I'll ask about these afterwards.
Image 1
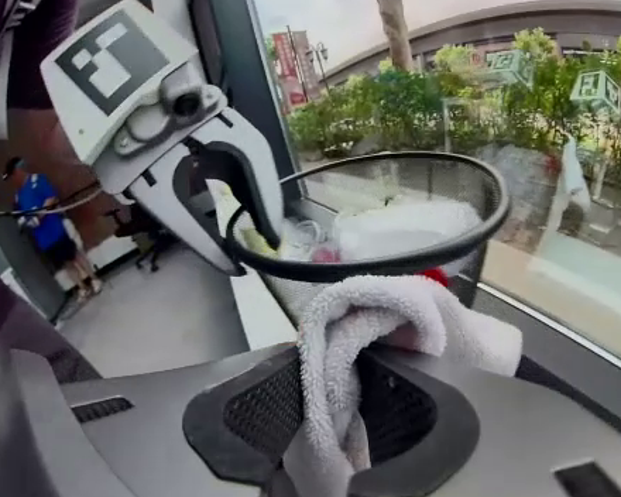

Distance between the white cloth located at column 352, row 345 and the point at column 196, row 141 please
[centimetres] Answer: Somewhere around 15.2 cm.
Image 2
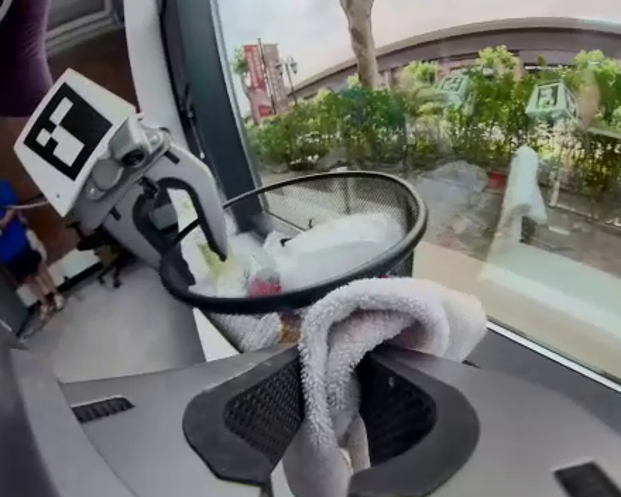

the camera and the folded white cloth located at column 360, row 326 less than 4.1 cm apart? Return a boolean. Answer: false
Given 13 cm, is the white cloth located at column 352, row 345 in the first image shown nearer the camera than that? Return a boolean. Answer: true
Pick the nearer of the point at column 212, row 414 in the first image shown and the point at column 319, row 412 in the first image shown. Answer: The point at column 212, row 414 in the first image shown, by the look of it.
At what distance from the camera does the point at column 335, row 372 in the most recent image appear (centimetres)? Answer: 8.4 cm or so.
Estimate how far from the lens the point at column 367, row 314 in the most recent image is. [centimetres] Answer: Around 8.6 cm.
